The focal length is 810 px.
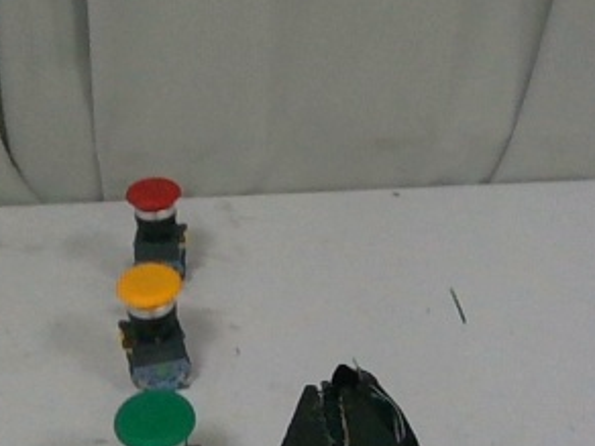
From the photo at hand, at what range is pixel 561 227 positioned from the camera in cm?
66.6

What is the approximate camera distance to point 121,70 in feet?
1.99

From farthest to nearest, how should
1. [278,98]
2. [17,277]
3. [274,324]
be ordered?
[278,98] > [17,277] > [274,324]

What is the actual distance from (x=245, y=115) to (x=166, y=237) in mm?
136

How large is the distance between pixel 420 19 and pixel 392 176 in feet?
0.47

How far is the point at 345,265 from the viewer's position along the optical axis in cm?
61.7

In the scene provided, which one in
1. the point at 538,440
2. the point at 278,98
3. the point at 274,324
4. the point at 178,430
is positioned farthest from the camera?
the point at 278,98

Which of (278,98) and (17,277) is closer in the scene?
(17,277)

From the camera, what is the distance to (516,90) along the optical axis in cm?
66.2

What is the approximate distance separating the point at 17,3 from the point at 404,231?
34.2cm

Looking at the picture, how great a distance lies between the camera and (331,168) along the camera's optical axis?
2.264 ft

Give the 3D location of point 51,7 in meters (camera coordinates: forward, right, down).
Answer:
(0.570, -0.177, -0.156)

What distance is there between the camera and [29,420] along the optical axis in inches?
18.82

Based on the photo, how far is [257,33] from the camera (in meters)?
0.60

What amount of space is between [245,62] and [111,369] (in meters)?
0.25

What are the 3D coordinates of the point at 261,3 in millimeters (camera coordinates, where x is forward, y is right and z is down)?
(591, -27, -161)

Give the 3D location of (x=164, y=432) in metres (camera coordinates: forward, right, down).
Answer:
(0.375, -0.063, 0.098)

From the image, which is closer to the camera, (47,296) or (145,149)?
(47,296)

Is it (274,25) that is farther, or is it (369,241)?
(369,241)

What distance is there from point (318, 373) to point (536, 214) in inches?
10.50

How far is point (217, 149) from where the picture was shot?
0.67 meters

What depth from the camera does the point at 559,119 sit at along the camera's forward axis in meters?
0.68

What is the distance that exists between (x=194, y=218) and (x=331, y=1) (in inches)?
8.14
